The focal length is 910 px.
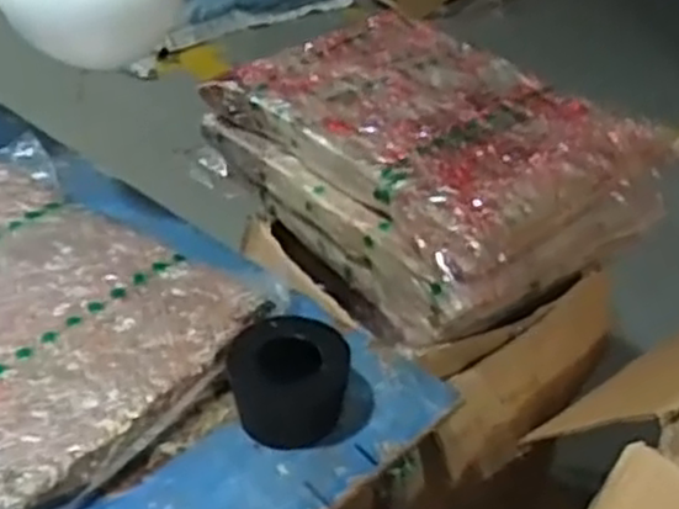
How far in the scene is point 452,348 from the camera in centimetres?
105.8

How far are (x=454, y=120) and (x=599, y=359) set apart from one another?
43.4cm

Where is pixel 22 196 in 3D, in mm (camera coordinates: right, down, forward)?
(-394, -73, 1149)

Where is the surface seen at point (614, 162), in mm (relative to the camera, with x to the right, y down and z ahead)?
(335, -113, 1094)

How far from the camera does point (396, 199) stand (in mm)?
1058

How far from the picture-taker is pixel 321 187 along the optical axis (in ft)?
3.818

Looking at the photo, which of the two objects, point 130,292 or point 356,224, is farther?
point 356,224

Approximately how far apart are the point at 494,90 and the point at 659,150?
246 millimetres

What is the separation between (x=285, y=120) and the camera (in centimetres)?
120.1

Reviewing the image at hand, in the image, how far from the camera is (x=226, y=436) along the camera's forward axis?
899mm

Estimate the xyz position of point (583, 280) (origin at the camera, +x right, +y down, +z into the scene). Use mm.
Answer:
(318, 33, 1174)

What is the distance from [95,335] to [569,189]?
0.564 m

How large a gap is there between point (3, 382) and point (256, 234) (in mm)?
460

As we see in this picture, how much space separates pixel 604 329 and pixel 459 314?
371 millimetres

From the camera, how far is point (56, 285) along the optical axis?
3.286ft

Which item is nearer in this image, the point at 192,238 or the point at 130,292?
the point at 130,292

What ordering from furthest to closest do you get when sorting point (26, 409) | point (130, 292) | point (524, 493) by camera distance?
point (524, 493), point (130, 292), point (26, 409)

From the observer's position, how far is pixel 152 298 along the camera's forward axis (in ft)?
3.184

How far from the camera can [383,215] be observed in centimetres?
108.2

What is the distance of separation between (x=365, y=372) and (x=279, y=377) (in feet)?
0.372

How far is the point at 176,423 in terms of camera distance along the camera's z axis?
2.930 feet

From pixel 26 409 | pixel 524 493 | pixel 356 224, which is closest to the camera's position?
pixel 26 409
